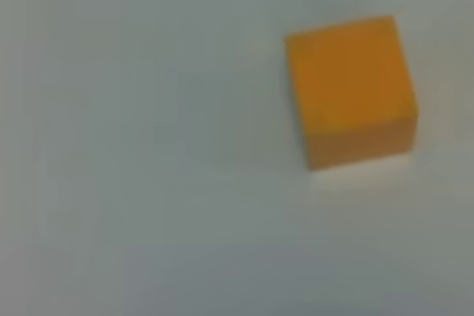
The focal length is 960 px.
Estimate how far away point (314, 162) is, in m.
0.332
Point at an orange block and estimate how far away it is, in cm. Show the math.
Location: (354, 94)
Edges: (297, 103), (411, 80)
Size in the image = √((411 − 297)² + (103 − 80)²) = 116 px
True size ≈ 3.7 cm
Depth = focal length × true size / size in the image = 960 × 3.7 / 116 = 30.6 cm
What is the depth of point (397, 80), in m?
0.308
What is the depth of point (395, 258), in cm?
33.1
